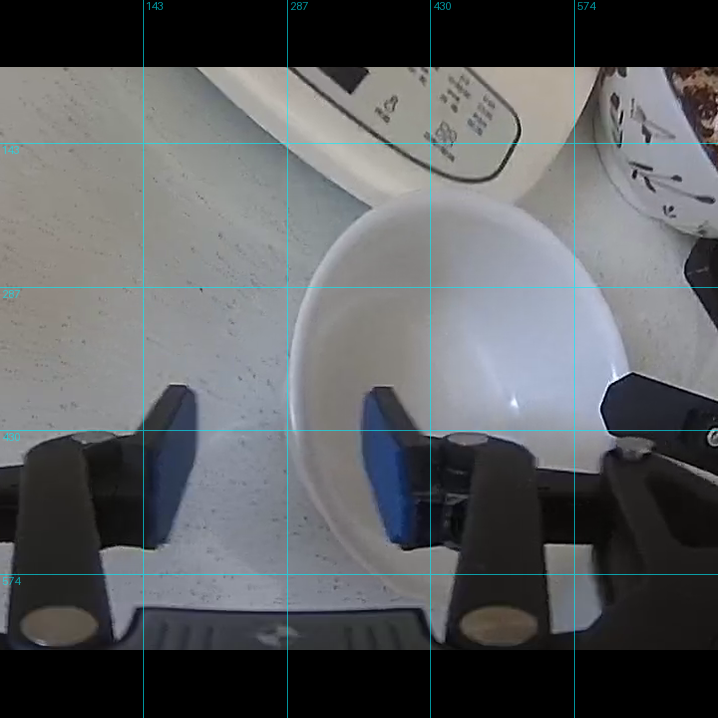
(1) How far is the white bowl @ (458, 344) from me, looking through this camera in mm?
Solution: That's 256 millimetres.
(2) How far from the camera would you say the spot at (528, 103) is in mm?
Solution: The spot at (528, 103) sits about 253 millimetres away.
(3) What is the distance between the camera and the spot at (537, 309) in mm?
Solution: Roughly 240 millimetres from the viewpoint.
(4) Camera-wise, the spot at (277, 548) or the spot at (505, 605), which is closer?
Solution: The spot at (505, 605).
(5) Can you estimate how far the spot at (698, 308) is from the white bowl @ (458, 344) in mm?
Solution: Straight line: 154 millimetres.
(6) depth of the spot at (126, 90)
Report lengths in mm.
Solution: Somewhere near 217 millimetres.
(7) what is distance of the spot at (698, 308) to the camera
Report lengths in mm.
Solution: That's 336 millimetres.
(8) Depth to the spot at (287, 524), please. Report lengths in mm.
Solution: It's 219 millimetres away.
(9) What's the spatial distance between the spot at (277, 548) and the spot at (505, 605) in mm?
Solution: 154 millimetres
